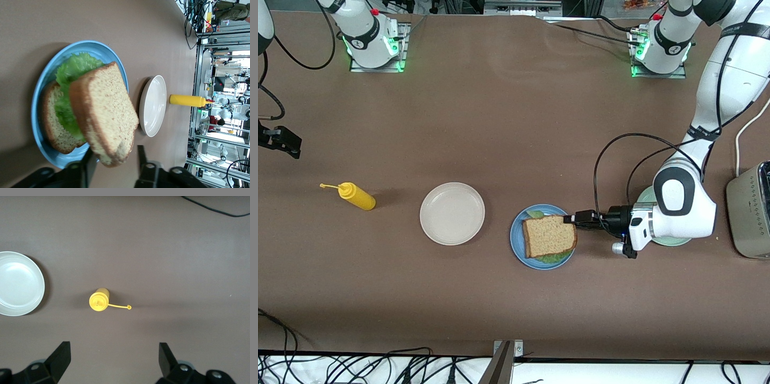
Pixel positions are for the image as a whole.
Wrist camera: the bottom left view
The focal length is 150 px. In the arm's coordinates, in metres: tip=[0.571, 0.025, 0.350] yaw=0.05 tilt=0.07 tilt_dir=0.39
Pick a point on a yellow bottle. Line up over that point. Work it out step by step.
Yellow bottle: pixel (99, 301)
Where the gripper would land: (115, 298)
Gap right in the picture ≈ -0.037 m
Gap up in the picture ≈ 0.017 m
Picture right, in the arm's axes = (cos(yaw), sin(yaw)) = (cos(0.05), sin(0.05)) = (0.999, 0.050)
Picture up, in the arm's axes = (-sin(yaw), cos(yaw)) = (-0.050, 0.999)
Move = gap right × picture right + gap up × picture up = -0.037 × (0.999, 0.050) + 0.017 × (-0.050, 0.999) = (-0.038, 0.015) m
New position = tip + move = (0.571, 0.025) + (-0.038, 0.015) = (0.533, 0.040) m
Distance to move = √((-0.038)² + 0.015²) = 0.041 m
Lined up already (within 0.02 m)? 0.041 ≥ 0.02, so no
